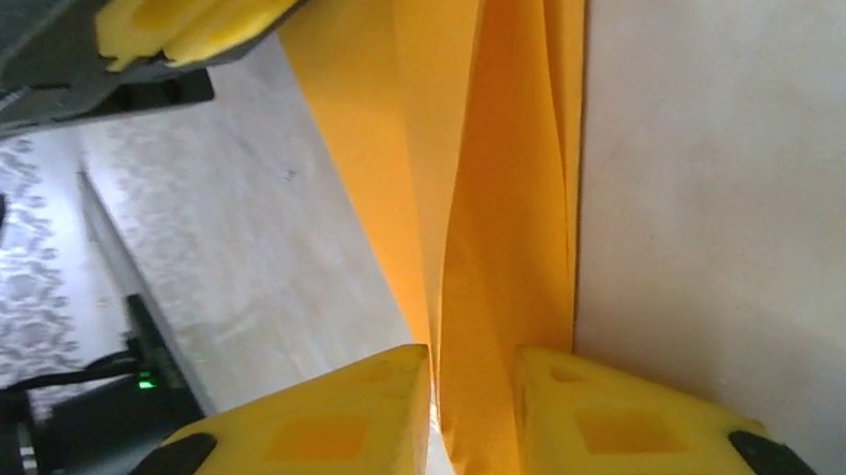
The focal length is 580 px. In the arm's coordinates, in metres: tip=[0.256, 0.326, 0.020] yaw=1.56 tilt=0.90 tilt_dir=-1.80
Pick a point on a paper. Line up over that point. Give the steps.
Paper: at (500, 90)
Going straight down, the gripper lands at: (492, 364)
Error right in the picture ≈ 0.000 m
Error up in the picture ≈ 0.046 m
Picture right, in the arm's axes = (cos(yaw), sin(yaw)) = (cos(1.56), sin(1.56)) = (0.011, 1.000)
Picture up, in the arm's axes = (-sin(yaw), cos(yaw)) = (-1.000, 0.011)
Move = error right * picture right + error up * picture up = 0.000 * (0.011, 1.000) + 0.046 * (-1.000, 0.011) = (-0.046, 0.001) m
New position = tip + move = (0.256, 0.326) + (-0.046, 0.001) = (0.210, 0.327) m
Distance to move = sqrt((-0.046)^2 + 0.001^2) = 0.046 m
Lined up before moving (within 0.02 m)? 0.046 >= 0.02, so no
